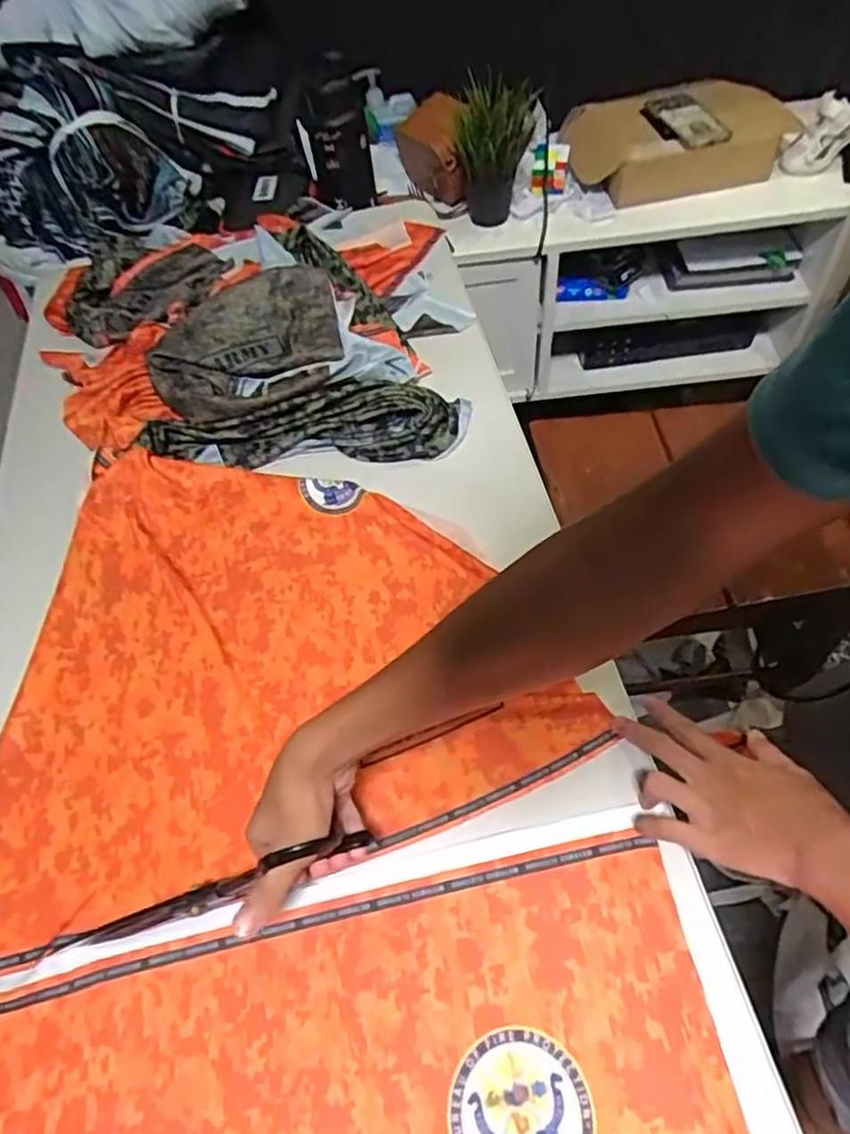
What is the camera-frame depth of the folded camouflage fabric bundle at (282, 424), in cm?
74.5
